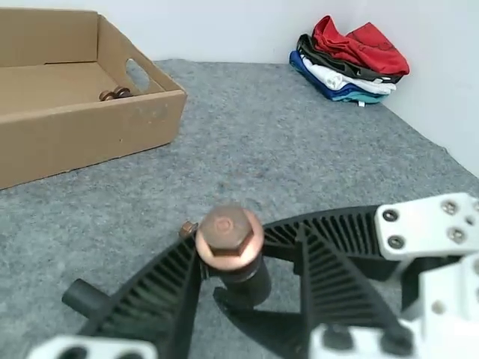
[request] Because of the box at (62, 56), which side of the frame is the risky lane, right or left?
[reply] left
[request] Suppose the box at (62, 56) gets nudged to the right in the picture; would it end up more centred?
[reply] yes
